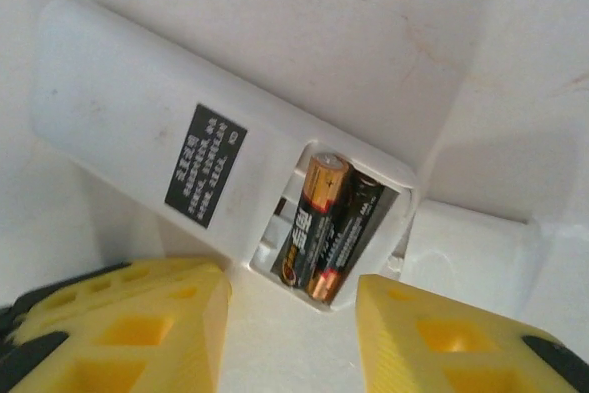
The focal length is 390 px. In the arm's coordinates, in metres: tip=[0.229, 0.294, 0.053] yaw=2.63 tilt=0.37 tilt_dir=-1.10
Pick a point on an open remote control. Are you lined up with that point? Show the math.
Open remote control: at (139, 123)
Where the gripper would land: (316, 249)
Offset right in the picture ≈ -0.058 m
Offset up in the picture ≈ 0.034 m
Picture right, in the arm's axes = (cos(yaw), sin(yaw)) = (cos(2.63), sin(2.63)) = (-0.872, 0.490)
Picture up, in the arm's axes = (-sin(yaw), cos(yaw)) = (-0.490, -0.872)
Move = offset right × picture right + offset up × picture up = -0.058 × (-0.872, 0.490) + 0.034 × (-0.490, -0.872) = (0.034, -0.058) m
New position = tip + move = (0.229, 0.294) + (0.034, -0.058) = (0.263, 0.236) m
Distance to move = √(0.034² + (-0.058)²) = 0.067 m
Lined up (within 0.02 m)? 0.067 ≥ 0.02, so no
